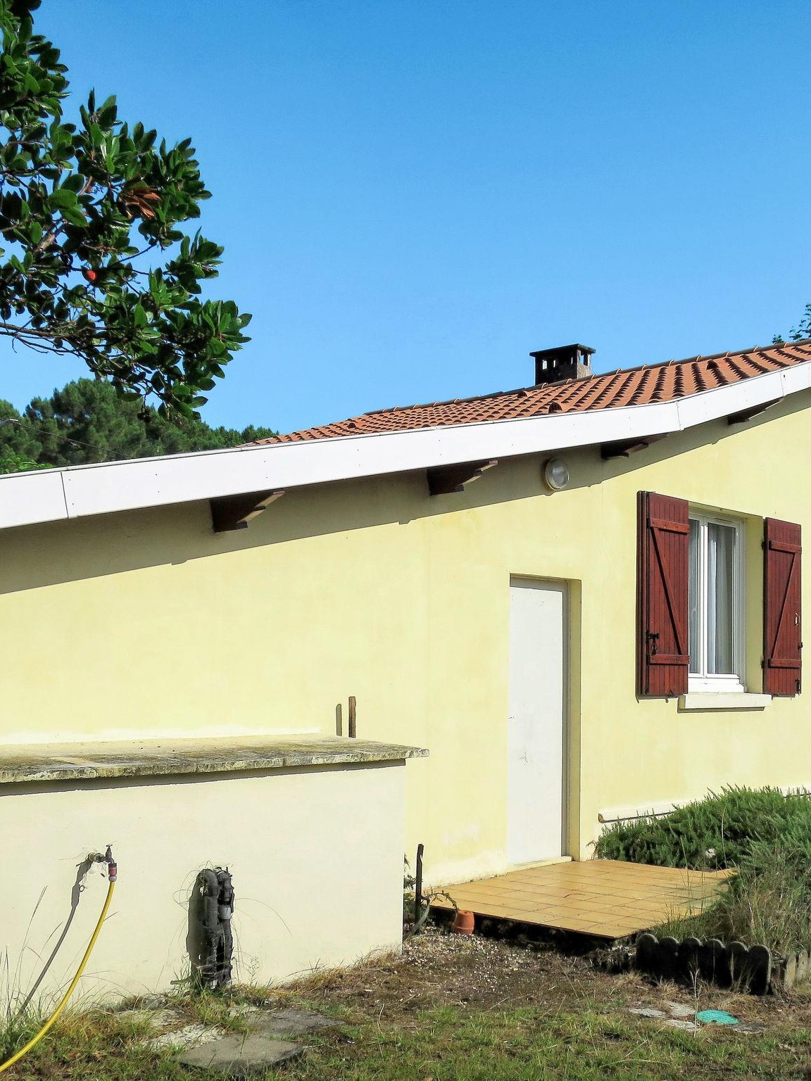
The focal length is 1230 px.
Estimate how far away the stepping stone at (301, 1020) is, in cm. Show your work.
Edge pixels: (251, 1025), (338, 1020)
Physical span ≈ 34.1 cm
Span in pixels = √((338 - 251)² + (1025 - 1020)²) = 87 px
Depth = focal length · physical span / span in pixels = 1230 · 34.1 / 87 = 482.1 cm
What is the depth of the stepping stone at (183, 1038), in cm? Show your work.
Edge pixels: (145, 1047), (219, 1028)
Physical span ≈ 28.2 cm
Span in pixels = √((219 - 145)² + (1047 - 1028)²) = 76 px
Depth = focal length · physical span / span in pixels = 1230 · 28.2 / 76 = 456.4 cm
